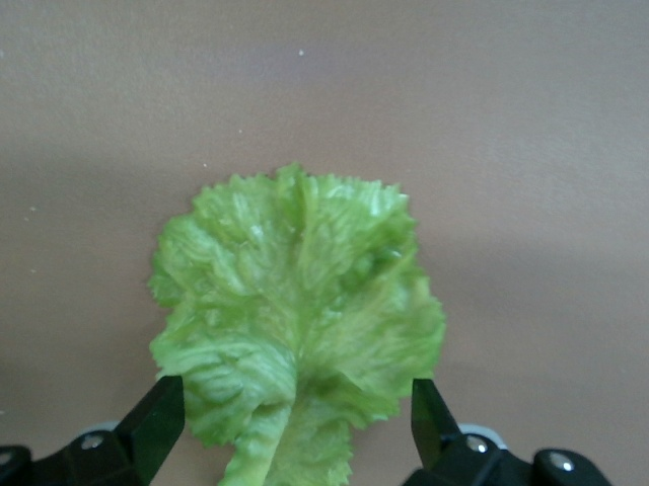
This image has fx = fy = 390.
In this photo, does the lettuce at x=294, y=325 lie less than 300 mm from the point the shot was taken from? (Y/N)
Y.

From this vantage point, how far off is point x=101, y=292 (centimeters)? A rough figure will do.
16

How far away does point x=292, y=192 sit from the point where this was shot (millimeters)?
156

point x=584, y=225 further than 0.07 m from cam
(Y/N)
Y.

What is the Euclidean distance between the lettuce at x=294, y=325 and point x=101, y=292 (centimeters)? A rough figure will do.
8

